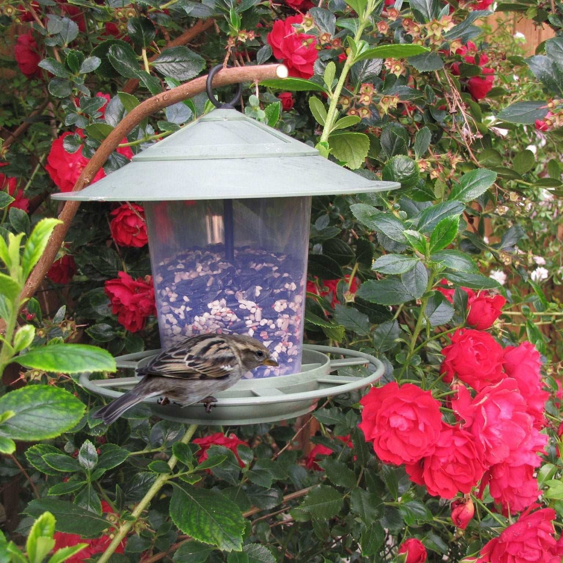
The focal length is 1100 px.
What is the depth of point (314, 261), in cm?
97.9
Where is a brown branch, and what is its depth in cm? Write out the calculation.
Position in the image: (124, 132)
Edges: (0, 325), (277, 64)
Size in the image = √((277 - 0)² + (325 - 64)²) = 381 px
Actual size ≈ 28.9 cm
Depth = focal length × actual size / size in the image = 1100 × 28.9 / 381 = 83.4 cm
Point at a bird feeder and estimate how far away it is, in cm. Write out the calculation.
Position in the image: (235, 255)
Edges: (210, 75), (272, 418)
Size in the image = √((272 - 210)² + (418 - 75)²) = 349 px
Actual size ≈ 26.8 cm
Depth = focal length × actual size / size in the image = 1100 × 26.8 / 349 = 84.5 cm
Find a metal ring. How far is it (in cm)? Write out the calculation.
Position in the image: (210, 92)
Edges: (209, 70), (232, 109)
Size in the image = √((232 - 209)² + (109 - 70)²) = 45 px
Actual size ≈ 3.1 cm
Depth = focal length × actual size / size in the image = 1100 × 3.1 / 45 = 75.8 cm
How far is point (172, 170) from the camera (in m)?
0.74
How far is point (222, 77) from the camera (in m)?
0.78
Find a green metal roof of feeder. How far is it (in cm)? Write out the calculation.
Position in the image: (225, 168)
Edges: (51, 196), (394, 181)
Size in the image = √((394 - 51)² + (196 - 181)²) = 343 px
Actual size ≈ 23.5 cm
Depth = focal length × actual size / size in the image = 1100 × 23.5 / 343 = 75.4 cm
